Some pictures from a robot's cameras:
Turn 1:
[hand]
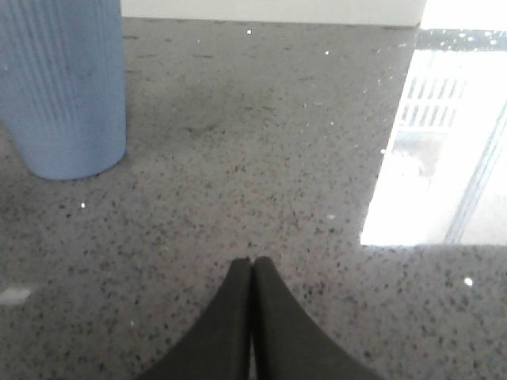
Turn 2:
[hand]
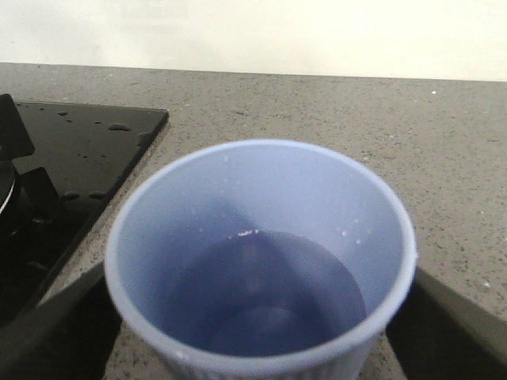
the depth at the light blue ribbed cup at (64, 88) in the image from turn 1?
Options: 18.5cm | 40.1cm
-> 18.5cm
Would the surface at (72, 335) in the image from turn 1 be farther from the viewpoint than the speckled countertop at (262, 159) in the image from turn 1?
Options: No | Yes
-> No
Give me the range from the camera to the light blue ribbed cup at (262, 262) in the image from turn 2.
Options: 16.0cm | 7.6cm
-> 16.0cm
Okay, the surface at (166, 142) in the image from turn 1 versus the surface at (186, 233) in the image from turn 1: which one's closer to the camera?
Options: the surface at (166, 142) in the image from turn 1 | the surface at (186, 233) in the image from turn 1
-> the surface at (186, 233) in the image from turn 1
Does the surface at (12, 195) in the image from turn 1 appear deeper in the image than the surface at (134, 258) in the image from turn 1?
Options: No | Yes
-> Yes
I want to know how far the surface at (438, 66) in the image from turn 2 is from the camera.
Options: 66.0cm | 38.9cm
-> 38.9cm
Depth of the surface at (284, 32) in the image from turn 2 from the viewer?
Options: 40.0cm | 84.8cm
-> 40.0cm
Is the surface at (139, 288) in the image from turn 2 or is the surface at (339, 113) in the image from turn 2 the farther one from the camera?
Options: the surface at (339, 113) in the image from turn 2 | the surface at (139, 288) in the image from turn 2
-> the surface at (339, 113) in the image from turn 2
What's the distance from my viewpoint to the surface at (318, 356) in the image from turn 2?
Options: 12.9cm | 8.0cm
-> 8.0cm
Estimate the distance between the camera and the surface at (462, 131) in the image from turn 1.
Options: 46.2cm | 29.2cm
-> 29.2cm
